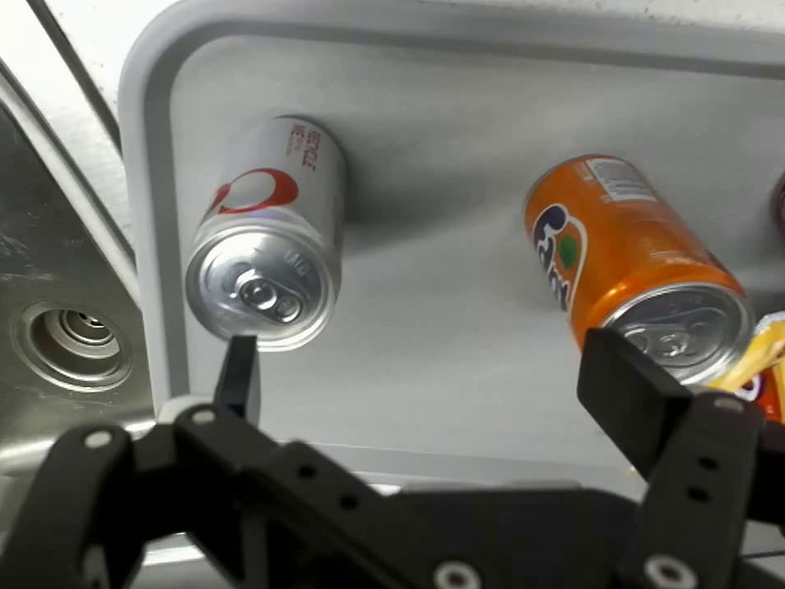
> what length is the can at <639, 279>
11.2 cm
> For a two-finger grasp, how wide is the can at <639, 279>?
5.7 cm
> Which is farther from the spot the photo was taken from, the can at <639, 279> or the tray at <460, 95>?
the tray
